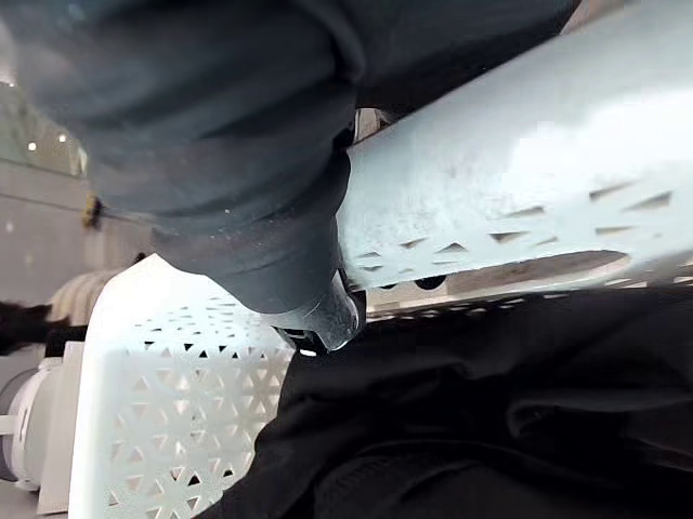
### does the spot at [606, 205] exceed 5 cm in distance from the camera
yes

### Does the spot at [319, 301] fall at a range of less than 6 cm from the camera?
no

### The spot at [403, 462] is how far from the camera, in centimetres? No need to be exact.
Close to 12 cm.

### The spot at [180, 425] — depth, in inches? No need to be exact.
Looks like 8 in.

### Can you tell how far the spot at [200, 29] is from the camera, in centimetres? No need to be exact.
The camera is 4 cm from the spot at [200, 29].

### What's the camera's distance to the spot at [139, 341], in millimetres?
Estimated at 180 mm.

